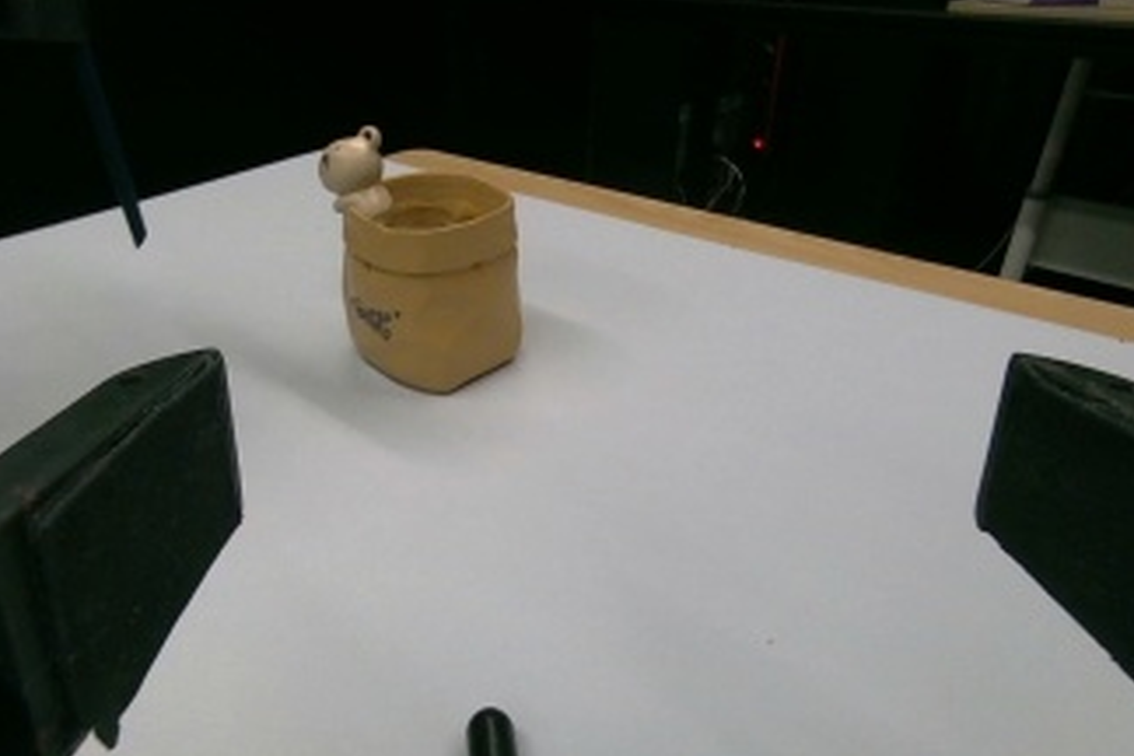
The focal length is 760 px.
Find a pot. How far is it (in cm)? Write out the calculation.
Pixel: (432, 285)
Opposite edges: (344, 283), (516, 283)
Size in the image = 516 - 344 = 172 px
Physical size ~ 7.4 cm
Depth = focal length * physical size / size in the image = 760 * 7.4 / 172 = 32.7 cm
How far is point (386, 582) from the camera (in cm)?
23.8
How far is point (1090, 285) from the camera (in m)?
1.489
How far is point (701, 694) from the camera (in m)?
0.201
